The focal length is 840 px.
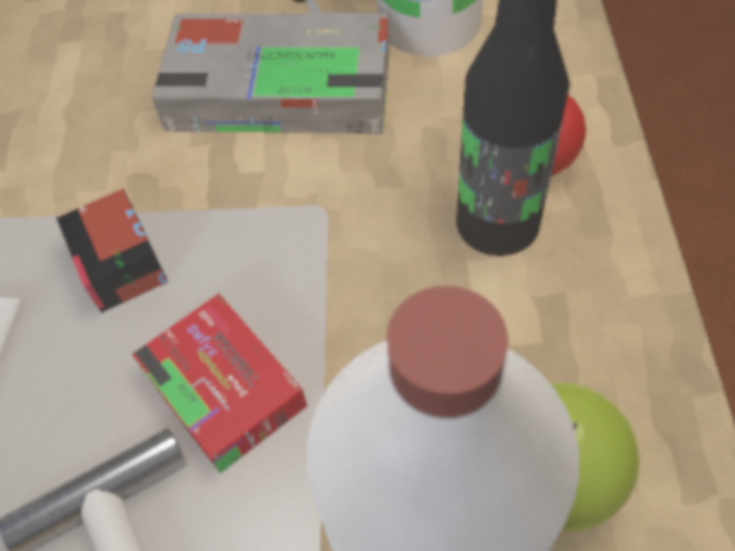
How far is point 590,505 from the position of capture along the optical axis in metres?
0.434

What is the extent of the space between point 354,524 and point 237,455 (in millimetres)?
272

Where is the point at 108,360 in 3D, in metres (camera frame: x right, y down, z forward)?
(-0.175, 0.057, 0.559)

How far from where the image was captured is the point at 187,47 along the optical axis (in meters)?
0.660

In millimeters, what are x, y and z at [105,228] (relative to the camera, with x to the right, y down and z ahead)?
(-182, -33, 572)

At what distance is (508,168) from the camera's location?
0.505 meters

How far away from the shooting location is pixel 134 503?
506 millimetres

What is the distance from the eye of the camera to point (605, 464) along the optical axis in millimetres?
433

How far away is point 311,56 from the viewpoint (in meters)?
0.646

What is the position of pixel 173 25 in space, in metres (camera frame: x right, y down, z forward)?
(-0.157, -0.203, 0.675)

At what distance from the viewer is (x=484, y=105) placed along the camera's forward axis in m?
0.473

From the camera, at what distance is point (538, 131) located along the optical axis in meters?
0.480

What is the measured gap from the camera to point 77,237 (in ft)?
1.867
